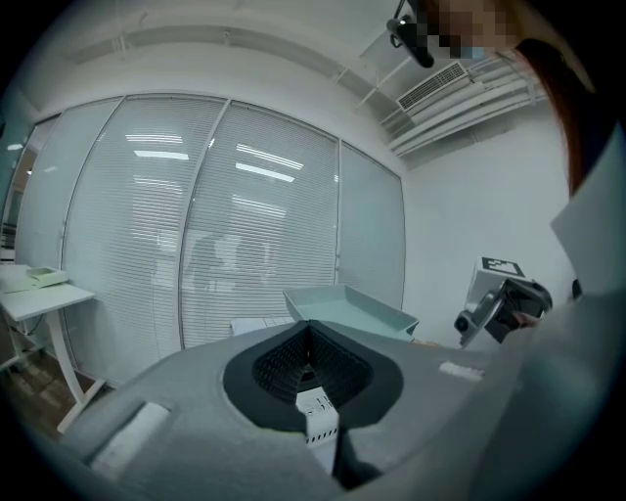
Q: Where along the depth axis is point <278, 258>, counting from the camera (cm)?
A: I'd estimate 94.7 centimeters.
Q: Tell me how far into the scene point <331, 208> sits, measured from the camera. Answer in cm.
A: That's 115.5 centimeters.
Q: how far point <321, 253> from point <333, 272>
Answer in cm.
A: That's roughly 17.7 centimeters.
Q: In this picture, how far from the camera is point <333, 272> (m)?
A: Point <333, 272> sits about 1.127 meters away.
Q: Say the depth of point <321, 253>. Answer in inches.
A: Its depth is about 43.0 inches.
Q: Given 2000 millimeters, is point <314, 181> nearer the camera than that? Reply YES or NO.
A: YES.
